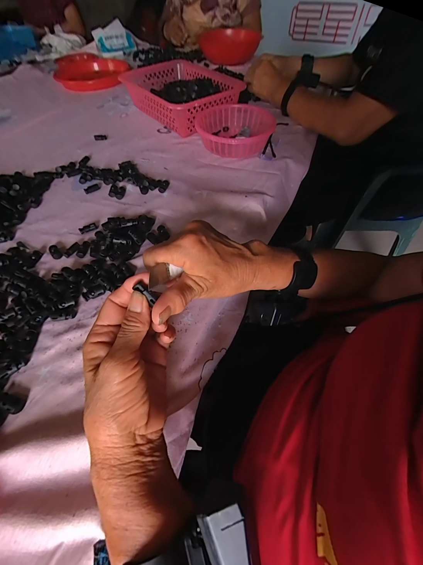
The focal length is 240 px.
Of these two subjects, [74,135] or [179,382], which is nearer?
[179,382]

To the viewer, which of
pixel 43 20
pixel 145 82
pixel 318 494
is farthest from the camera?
pixel 43 20

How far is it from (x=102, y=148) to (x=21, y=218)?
24.9cm

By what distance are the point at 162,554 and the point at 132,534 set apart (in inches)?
0.87

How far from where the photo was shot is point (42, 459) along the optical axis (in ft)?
0.71

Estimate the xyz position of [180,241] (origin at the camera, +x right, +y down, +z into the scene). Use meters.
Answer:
(-0.027, -0.037, 0.216)

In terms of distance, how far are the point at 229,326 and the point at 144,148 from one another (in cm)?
44.7

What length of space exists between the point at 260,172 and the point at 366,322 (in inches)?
14.10

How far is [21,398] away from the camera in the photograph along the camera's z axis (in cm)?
25.3

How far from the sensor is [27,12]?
3.804ft

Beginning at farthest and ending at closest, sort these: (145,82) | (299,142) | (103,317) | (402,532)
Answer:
(145,82) → (299,142) → (103,317) → (402,532)

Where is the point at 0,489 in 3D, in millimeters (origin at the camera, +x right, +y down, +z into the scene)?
(-185, 181, 211)

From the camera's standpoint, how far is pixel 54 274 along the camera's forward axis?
336 millimetres

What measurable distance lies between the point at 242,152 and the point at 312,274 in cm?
33.6

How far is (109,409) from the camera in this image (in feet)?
0.55

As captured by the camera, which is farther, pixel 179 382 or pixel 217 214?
pixel 217 214

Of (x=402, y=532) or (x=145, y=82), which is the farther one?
(x=145, y=82)

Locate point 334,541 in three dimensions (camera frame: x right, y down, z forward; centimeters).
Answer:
(7.0, 14.9, 13.9)

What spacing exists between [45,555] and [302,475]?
209 millimetres

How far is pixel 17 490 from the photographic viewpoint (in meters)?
0.21

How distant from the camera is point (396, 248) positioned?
0.73 metres

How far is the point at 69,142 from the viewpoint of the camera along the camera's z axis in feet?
1.85

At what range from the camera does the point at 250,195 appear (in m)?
0.42
